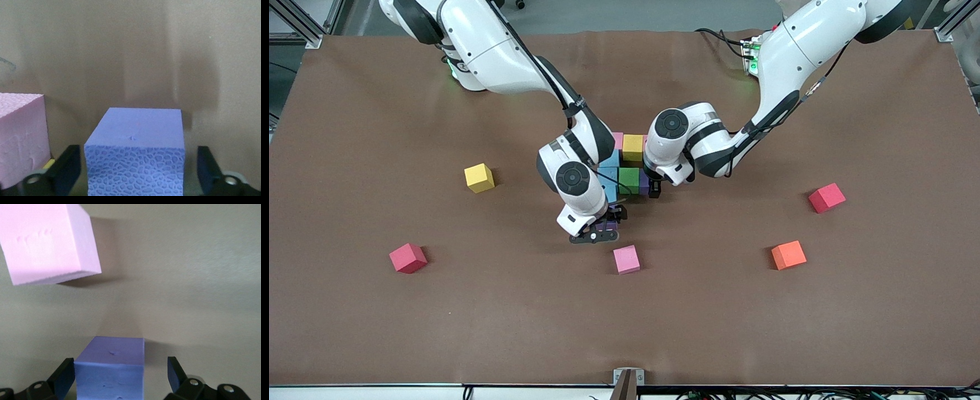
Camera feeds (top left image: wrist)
Looking at this frame, how far are the fingertips from the matte purple foam cube @ (135, 165)?
A: 43 mm
B: 22 mm
A
